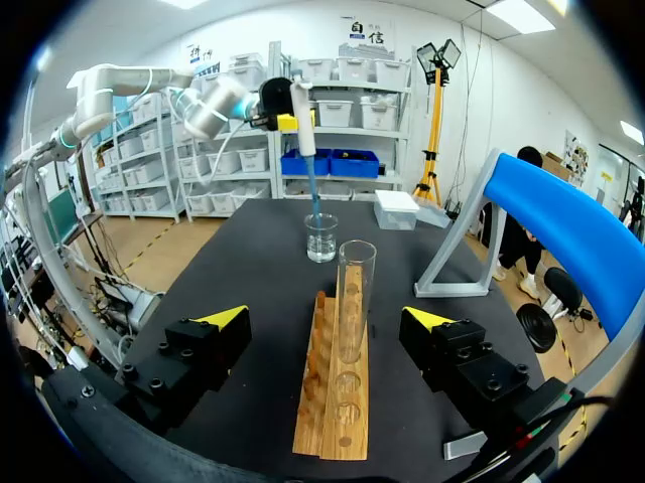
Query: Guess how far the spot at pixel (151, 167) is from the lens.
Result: 199 centimeters
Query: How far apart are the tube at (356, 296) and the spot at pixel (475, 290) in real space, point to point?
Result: 34 centimeters
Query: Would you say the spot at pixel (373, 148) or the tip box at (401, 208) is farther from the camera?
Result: The spot at pixel (373, 148)
